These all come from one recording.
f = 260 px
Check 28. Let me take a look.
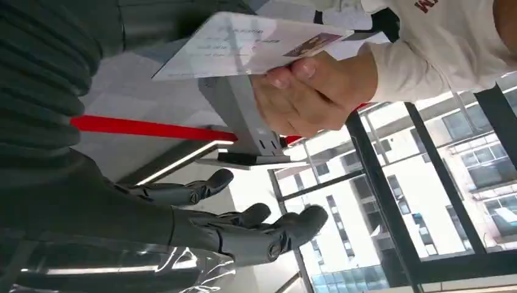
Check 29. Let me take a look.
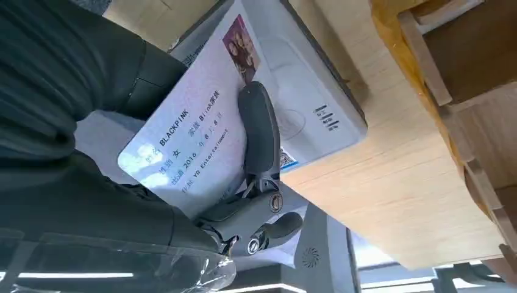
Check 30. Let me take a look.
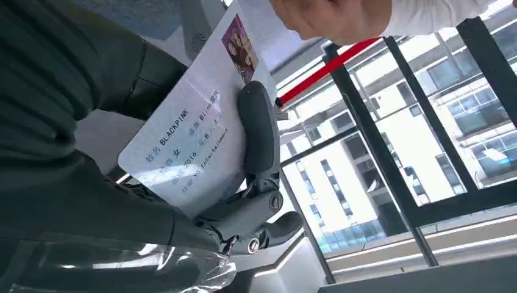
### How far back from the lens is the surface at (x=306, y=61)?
around 129.3in

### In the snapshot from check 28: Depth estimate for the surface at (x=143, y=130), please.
around 34.8in

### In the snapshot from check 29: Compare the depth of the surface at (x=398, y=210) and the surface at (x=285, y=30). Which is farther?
the surface at (x=398, y=210)

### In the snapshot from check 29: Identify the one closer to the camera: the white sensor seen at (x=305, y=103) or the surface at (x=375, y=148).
the white sensor seen at (x=305, y=103)

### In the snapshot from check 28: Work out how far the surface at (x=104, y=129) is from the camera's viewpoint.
around 30.7in

